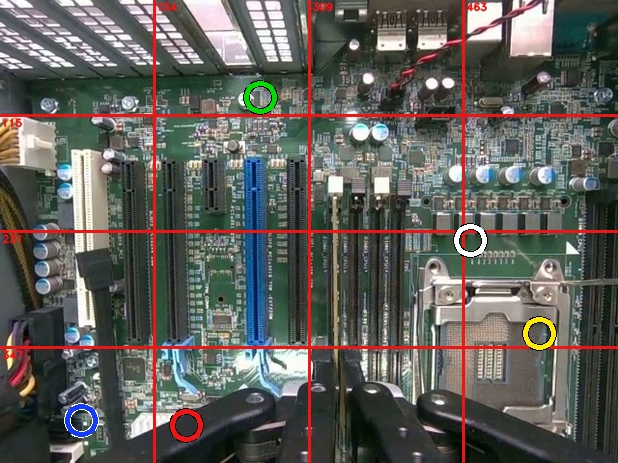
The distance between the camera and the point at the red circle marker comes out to 3.4 inches.
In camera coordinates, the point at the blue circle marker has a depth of 7.9 inches.
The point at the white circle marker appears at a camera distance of 7.3 inches.
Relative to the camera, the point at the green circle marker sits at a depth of 7.3 inches.
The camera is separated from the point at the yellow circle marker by 7.2 inches.
